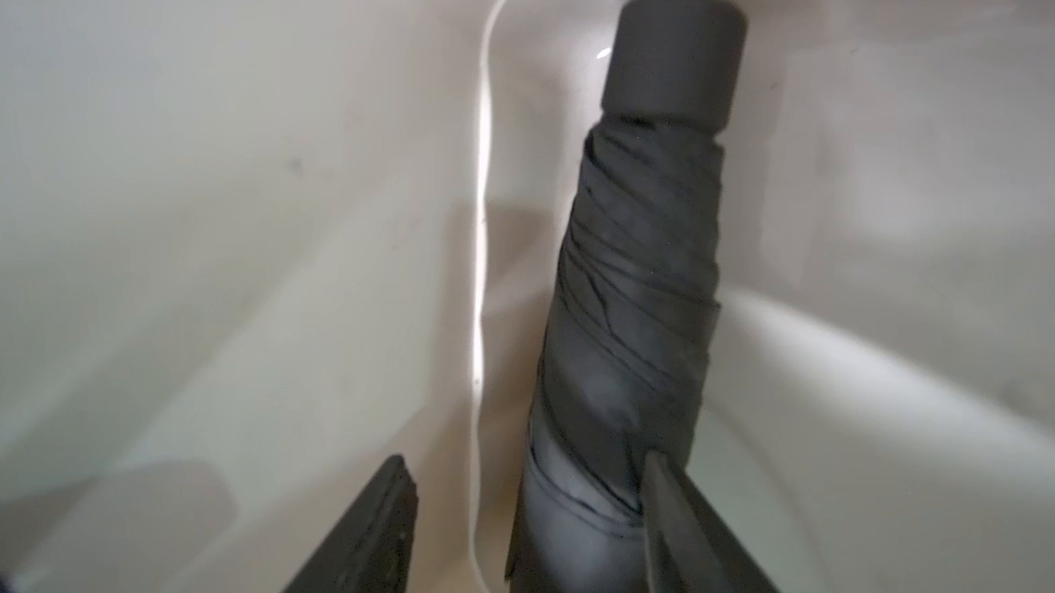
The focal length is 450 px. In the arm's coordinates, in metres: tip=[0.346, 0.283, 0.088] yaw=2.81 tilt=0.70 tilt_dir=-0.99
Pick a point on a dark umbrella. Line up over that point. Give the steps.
Dark umbrella: pixel (643, 250)
Where the gripper would land: (530, 488)
Gap right in the image ≈ 0.019 m
Gap up in the image ≈ 0.047 m
Image right, in the arm's axes = (cos(yaw), sin(yaw)) = (cos(2.81), sin(2.81)) = (-0.946, 0.326)
Image up, in the arm's axes = (-sin(yaw), cos(yaw)) = (-0.326, -0.946)
Move = gap right * image right + gap up * image up = 0.019 * (-0.946, 0.326) + 0.047 * (-0.326, -0.946) = (-0.033, -0.038) m
Target = tip + move = (0.346, 0.283) + (-0.033, -0.038) = (0.313, 0.245) m
Length of the move = sqrt((-0.033)^2 + (-0.038)^2) = 0.050 m
Lined up to begin with (within 0.02 m)? 0.050 >= 0.02, so no
